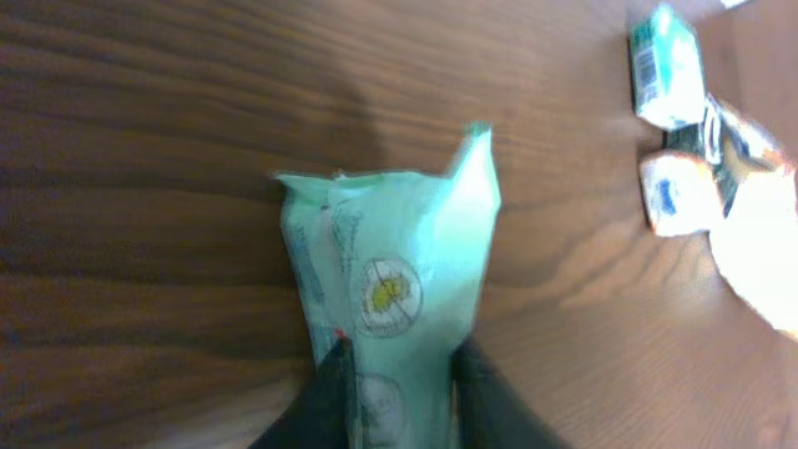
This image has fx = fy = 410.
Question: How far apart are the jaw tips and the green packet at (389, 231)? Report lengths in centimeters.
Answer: 3.5 centimeters in a straight line.

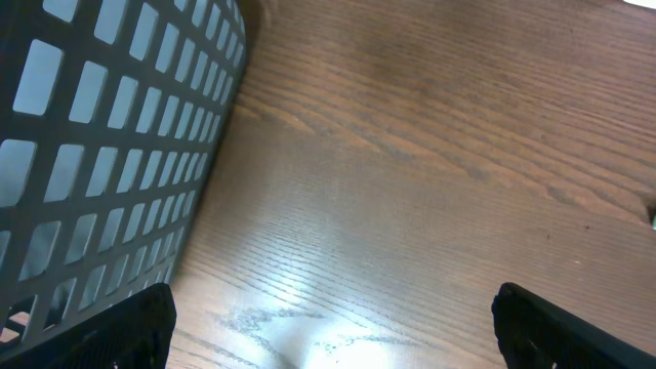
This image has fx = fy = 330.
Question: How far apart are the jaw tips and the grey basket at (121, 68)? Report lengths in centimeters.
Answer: 14.8 centimeters in a straight line.

